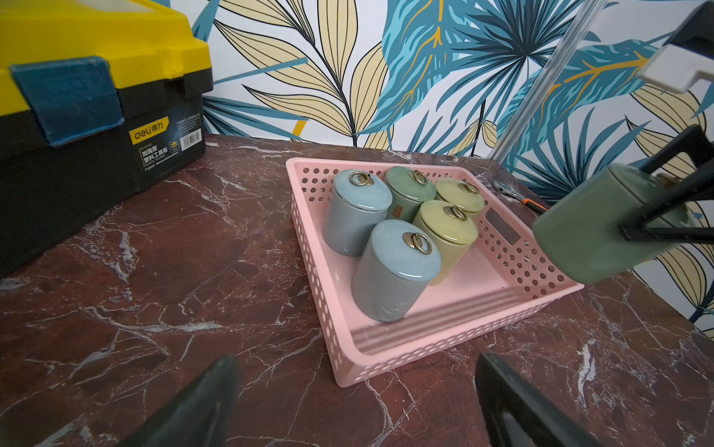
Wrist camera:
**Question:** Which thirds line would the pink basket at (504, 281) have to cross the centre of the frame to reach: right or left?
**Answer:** left

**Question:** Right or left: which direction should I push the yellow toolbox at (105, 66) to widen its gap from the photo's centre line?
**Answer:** left

